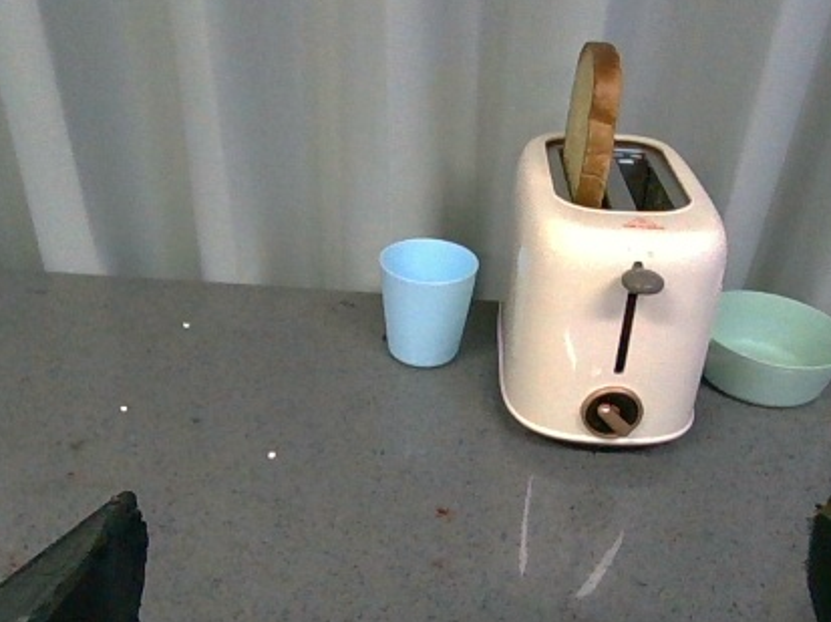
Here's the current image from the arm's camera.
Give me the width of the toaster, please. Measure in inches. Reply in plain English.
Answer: 5.2in or so.
